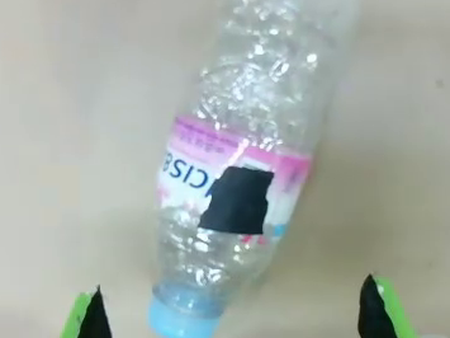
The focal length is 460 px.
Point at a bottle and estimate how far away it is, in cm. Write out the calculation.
Pixel: (247, 141)
Endpoints: (175, 116), (311, 164)
Size in pixels = √((311 − 175)² + (164 − 116)²) = 144 px
Real size ≈ 5.4 cm
Depth = focal length × real size / size in pixels = 460 × 5.4 / 144 = 17.2 cm
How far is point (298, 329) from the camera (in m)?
0.22
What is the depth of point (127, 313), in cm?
22.9
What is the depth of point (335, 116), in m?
0.20
